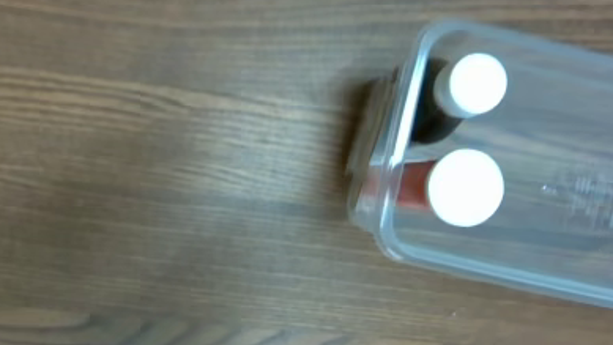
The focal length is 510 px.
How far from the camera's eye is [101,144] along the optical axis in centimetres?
33.4

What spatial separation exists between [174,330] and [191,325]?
0.012 meters

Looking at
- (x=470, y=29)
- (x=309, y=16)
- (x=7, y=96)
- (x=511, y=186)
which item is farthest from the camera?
(x=511, y=186)

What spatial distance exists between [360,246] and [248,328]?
0.323ft

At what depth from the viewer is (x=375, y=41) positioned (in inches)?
14.84

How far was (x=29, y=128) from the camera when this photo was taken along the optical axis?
1.063 feet

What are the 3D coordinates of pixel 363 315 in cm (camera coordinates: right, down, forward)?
(4.0, 10.3, 37.3)

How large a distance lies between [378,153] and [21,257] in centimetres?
24.3

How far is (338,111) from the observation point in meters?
0.370

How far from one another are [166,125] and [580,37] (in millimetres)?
315

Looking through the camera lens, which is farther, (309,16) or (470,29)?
(309,16)

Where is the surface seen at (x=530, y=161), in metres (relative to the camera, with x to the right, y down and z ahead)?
(0.164, -0.008, 0.402)

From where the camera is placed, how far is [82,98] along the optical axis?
332 millimetres

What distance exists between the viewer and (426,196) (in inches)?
9.35

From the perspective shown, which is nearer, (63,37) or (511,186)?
(63,37)

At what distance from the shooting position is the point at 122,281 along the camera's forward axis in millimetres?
336

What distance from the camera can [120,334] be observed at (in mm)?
336

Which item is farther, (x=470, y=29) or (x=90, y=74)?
(x=90, y=74)

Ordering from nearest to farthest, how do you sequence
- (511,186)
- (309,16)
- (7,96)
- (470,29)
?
(470,29) → (7,96) → (309,16) → (511,186)

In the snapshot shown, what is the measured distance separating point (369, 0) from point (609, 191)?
0.232 meters

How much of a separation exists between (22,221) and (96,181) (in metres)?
0.056

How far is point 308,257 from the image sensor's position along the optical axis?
365mm

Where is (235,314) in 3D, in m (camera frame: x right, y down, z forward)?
(-0.050, 0.099, 0.353)
